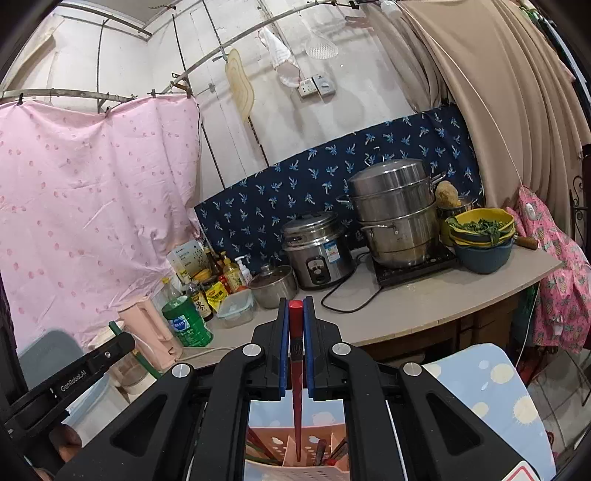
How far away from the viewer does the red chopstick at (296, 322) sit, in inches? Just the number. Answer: 4.4
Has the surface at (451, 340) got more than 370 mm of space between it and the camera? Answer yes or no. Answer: Yes.
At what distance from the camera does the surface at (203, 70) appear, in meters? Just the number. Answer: 0.999
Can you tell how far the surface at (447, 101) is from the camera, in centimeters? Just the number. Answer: 74.2
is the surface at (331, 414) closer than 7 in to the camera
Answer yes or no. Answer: No.
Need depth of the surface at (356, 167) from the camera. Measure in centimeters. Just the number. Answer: 94.4
